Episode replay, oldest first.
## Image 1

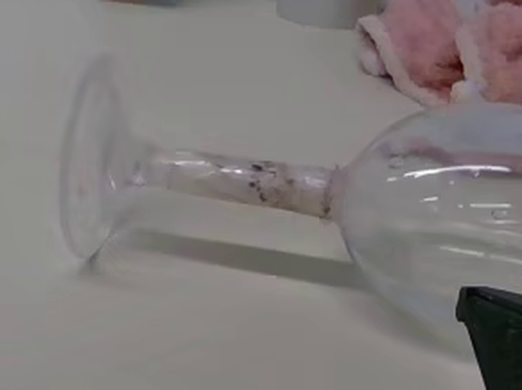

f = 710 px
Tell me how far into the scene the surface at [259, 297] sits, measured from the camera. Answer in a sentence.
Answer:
Relative to the camera, the surface at [259, 297] sits at a depth of 9.6in.
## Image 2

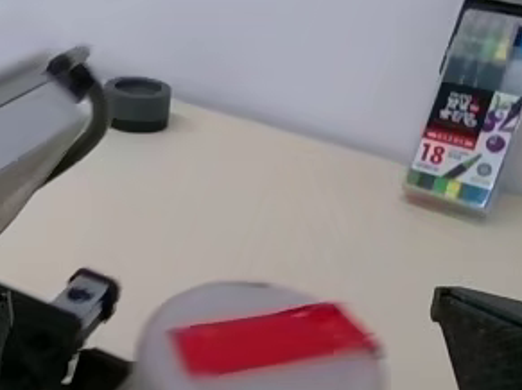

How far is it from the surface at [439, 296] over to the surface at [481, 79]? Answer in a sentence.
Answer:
The surface at [439, 296] and the surface at [481, 79] sit about 21.9in from each other.
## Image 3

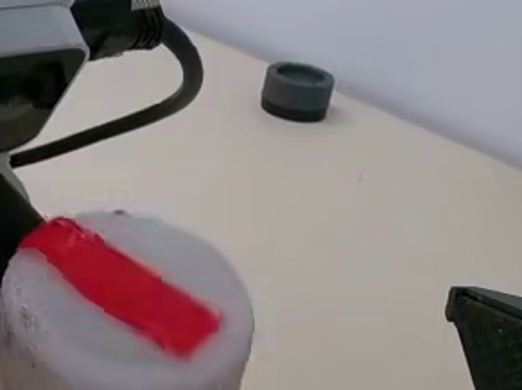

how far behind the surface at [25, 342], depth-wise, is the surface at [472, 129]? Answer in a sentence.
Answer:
Relative to the surface at [25, 342], the surface at [472, 129] is further back by 25.1in.
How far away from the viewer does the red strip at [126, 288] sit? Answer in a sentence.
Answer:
From the lens, the red strip at [126, 288] is about 4.5in away.
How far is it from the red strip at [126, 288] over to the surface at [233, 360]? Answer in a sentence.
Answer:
The distance from the red strip at [126, 288] to the surface at [233, 360] is 0.8in.
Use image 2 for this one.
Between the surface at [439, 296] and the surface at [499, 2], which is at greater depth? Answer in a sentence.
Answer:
Checking the surface at [439, 296] against the surface at [499, 2], the farther from the camera turns out to be the surface at [499, 2].
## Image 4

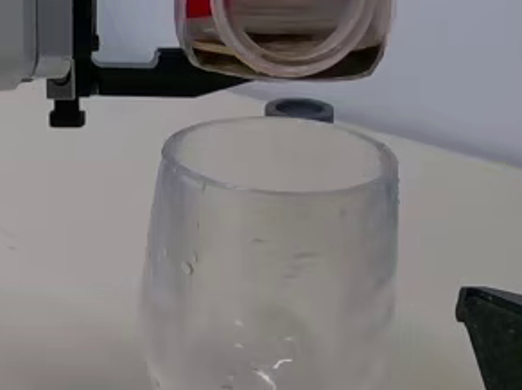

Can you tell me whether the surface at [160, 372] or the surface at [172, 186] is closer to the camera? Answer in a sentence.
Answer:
Comparing the surface at [160, 372] and the surface at [172, 186], the smaller distance from the camera belongs to the surface at [172, 186].
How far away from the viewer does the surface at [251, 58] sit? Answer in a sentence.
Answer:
The z-distance from the camera to the surface at [251, 58] is 7.4in.
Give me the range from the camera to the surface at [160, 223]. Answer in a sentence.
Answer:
The z-distance from the camera to the surface at [160, 223] is 7.0in.
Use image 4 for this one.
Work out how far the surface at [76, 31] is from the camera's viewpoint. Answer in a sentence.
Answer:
Measured from the camera, the surface at [76, 31] is 8.1in away.
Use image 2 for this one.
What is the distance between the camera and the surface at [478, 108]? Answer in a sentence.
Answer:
Seen from the camera, the surface at [478, 108] lies at a depth of 24.6in.
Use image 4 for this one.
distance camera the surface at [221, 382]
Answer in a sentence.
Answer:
The depth of the surface at [221, 382] is 7.3in.
